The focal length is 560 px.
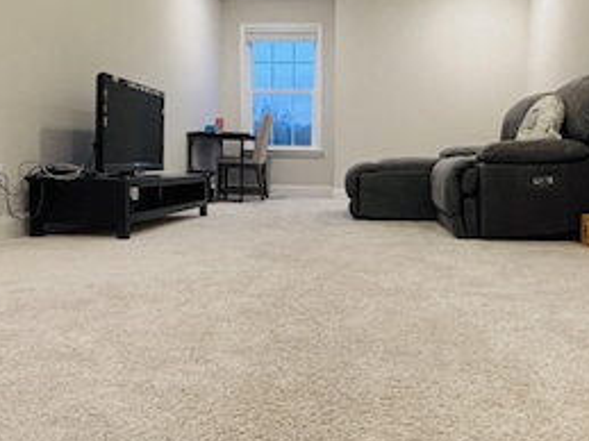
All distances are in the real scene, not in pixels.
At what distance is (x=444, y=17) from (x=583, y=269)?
14.5 ft

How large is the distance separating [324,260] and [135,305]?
0.90 metres

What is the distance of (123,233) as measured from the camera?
299cm

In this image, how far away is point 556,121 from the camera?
3.13 m

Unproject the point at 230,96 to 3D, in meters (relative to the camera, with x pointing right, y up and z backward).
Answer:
(-0.70, 1.48, -6.64)

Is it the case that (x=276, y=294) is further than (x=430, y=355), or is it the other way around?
(x=276, y=294)

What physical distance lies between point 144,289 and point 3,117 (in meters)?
1.63

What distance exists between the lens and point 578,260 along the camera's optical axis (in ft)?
7.49

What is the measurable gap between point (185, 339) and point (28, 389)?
0.34m

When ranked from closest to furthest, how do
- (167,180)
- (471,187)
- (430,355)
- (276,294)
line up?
(430,355)
(276,294)
(471,187)
(167,180)

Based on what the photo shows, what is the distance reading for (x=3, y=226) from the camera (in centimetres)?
293

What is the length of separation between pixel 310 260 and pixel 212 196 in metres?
3.75

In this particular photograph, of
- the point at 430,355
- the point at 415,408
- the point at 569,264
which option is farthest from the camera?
the point at 569,264

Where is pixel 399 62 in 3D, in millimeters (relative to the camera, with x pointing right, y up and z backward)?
(1174, 1724, -5897)

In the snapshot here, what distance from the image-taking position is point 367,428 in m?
0.83

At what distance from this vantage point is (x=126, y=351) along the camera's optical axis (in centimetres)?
120

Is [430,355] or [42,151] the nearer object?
[430,355]

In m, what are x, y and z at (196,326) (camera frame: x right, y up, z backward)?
(-0.22, -0.25, -1.38)

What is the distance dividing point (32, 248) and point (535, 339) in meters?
2.23

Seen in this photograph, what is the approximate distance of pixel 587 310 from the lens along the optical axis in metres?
1.46

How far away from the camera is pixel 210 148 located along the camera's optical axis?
5.95 metres

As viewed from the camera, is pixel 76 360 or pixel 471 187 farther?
pixel 471 187

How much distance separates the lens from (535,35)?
209 inches
